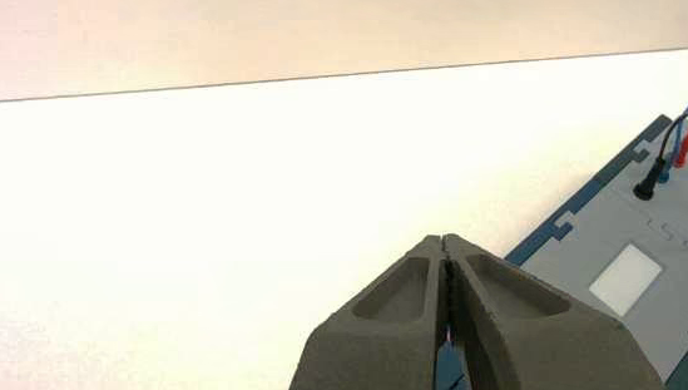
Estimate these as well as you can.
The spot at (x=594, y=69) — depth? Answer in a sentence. The spot at (x=594, y=69) has a depth from the camera of 48.4 centimeters.
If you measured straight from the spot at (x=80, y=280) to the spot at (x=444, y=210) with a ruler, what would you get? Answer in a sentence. A straight line from the spot at (x=80, y=280) to the spot at (x=444, y=210) would be 24.7 centimeters long.
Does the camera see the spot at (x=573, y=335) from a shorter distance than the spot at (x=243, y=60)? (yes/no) yes
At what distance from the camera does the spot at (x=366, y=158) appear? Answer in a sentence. In camera coordinates, the spot at (x=366, y=158) has a depth of 42.6 centimeters.
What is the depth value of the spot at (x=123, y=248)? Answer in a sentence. The camera is separated from the spot at (x=123, y=248) by 38.6 centimeters.
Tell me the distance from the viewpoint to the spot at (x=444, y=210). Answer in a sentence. From the lens, the spot at (x=444, y=210) is about 39.5 centimeters away.
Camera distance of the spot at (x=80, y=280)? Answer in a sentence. The distance from the camera to the spot at (x=80, y=280) comes out to 37.3 centimeters.
